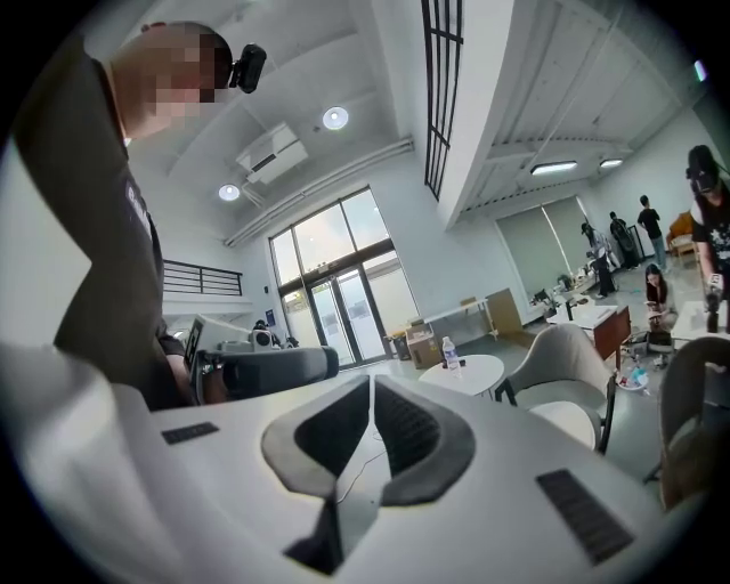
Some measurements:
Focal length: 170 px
Q1. What is the distance between the point at column 511, row 309 and the point at column 311, row 291, measured point to point, in m?
A1. 4.64

Q2. Depth of the point at column 252, row 363 from the viewer, in m?
A2. 0.11

Q3. how far away is the point at column 495, row 274 from the camera in this shot
(in m)
A3. 3.14

Q4. I'd like to know how much farther the point at column 311, row 291 is than the point at column 511, row 309 from where the camera is. (in m)
A4. 1.35

Q5. Is the point at column 388, row 139 nearer than 2m to the camera or not? (Y/N)
A5. N

